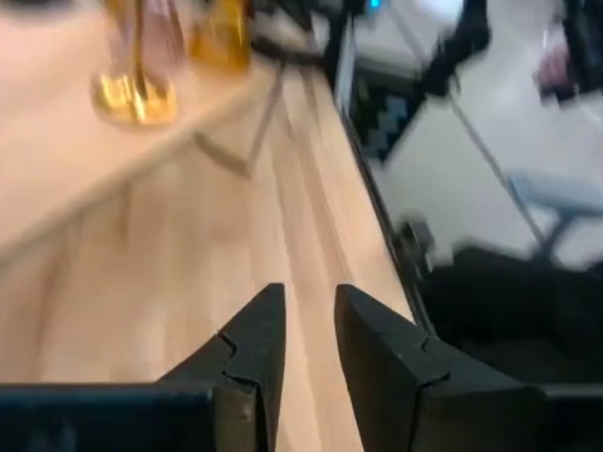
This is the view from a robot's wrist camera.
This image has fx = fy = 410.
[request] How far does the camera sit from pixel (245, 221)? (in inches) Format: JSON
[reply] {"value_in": 18.9}
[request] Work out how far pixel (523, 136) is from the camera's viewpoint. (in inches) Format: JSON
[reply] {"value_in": 124.7}
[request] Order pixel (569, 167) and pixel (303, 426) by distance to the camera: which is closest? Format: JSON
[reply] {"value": "pixel (303, 426)"}
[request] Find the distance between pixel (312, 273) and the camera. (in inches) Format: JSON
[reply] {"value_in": 18.3}
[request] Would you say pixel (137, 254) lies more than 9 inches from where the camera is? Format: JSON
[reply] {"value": true}
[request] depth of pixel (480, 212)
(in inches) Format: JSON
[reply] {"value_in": 91.3}
